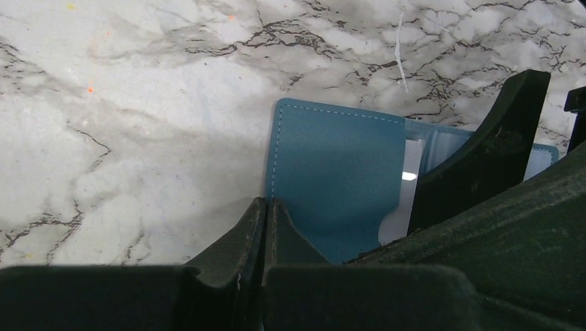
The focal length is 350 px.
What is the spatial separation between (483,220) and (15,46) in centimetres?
16.1

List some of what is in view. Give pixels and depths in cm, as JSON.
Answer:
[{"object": "pale credit card", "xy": [406, 186], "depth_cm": 16.2}]

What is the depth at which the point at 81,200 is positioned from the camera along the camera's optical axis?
13.2 centimetres

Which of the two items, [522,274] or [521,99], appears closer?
[522,274]

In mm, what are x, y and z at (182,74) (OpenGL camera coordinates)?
(-46, 38, -143)

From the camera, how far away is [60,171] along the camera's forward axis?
0.129 metres

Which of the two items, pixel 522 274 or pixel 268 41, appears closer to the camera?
pixel 522 274

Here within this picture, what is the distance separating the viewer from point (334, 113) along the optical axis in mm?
159

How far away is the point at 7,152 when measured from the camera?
0.124 meters

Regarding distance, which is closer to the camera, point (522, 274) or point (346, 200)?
point (522, 274)

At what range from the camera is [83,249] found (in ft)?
0.433

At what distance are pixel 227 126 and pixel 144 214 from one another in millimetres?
49

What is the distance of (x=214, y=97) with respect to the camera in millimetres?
147

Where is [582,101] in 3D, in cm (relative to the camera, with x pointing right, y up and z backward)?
(11.2, 2.5, -13.6)

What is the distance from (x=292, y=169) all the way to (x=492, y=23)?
0.468 feet

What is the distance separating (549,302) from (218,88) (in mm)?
129

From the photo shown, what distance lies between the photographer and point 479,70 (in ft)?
0.628

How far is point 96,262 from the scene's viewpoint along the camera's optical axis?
0.134 m
